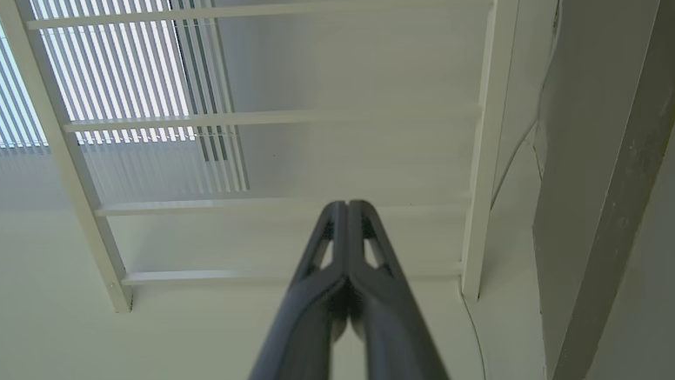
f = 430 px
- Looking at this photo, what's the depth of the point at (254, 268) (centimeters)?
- ~103.5 cm.
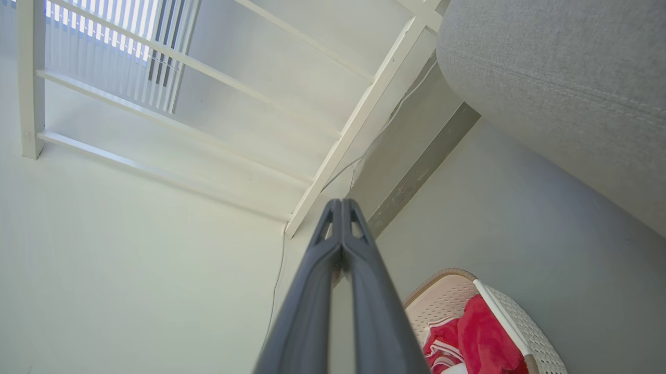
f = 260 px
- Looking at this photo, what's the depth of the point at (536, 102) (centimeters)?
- ~21.5 cm.
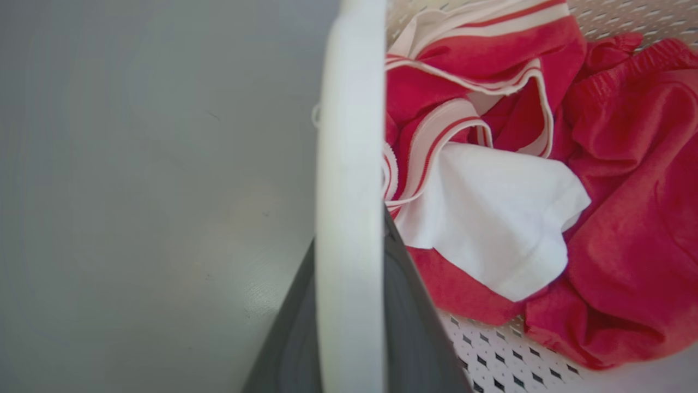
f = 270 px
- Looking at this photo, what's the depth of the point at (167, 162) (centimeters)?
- ~18.8 cm.
